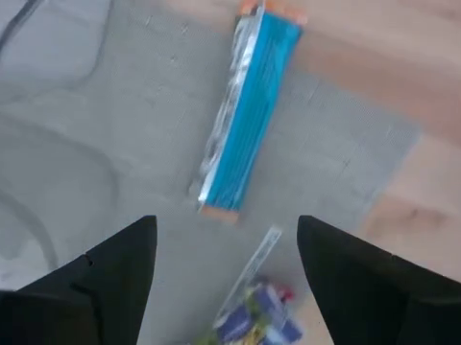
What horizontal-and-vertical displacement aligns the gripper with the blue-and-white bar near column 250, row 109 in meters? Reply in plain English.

The planar move that aligns the end effector with the blue-and-white bar near column 250, row 109 is 0.020 m right and 0.026 m up.

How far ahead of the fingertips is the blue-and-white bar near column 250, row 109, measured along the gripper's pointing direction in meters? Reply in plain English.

Counting only the direction the gripper points, the blue-and-white bar near column 250, row 109 is ahead of the jaw tips by 0.093 m.

